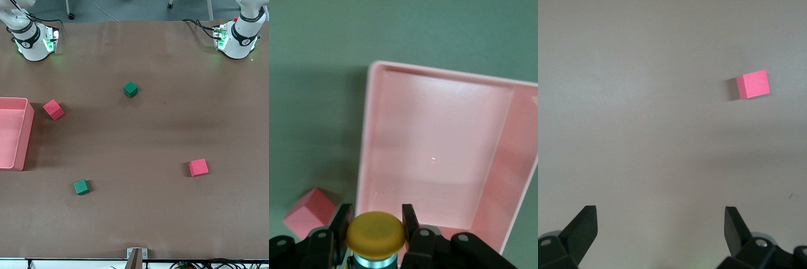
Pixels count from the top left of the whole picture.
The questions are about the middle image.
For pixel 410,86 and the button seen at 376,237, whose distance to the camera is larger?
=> pixel 410,86
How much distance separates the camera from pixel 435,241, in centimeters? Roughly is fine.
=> approx. 12 centimeters
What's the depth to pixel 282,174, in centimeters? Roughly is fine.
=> approx. 42 centimeters
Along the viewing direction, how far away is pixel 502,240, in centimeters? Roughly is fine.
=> approx. 35 centimeters
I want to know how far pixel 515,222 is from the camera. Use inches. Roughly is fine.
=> approx. 18 inches
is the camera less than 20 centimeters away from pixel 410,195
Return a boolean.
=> false
